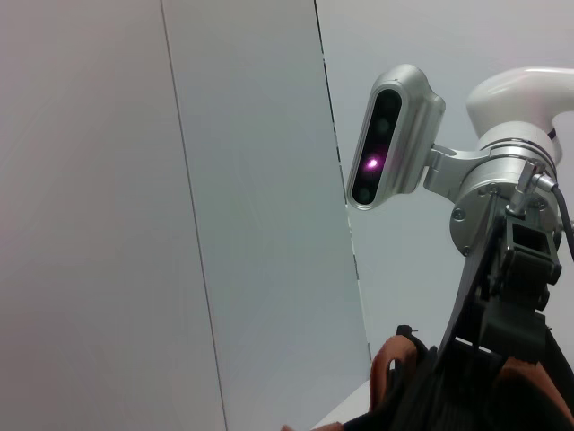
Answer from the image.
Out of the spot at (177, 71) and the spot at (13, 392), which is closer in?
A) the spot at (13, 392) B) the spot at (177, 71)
A
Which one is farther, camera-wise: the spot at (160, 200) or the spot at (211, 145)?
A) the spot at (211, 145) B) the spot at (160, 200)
A
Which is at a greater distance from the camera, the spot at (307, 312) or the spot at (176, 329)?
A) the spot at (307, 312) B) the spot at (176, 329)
A
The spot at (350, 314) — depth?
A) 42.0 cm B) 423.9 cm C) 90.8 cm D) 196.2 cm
C
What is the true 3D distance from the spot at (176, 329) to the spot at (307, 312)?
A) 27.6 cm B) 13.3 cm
A
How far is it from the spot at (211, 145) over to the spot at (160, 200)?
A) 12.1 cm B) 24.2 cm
A
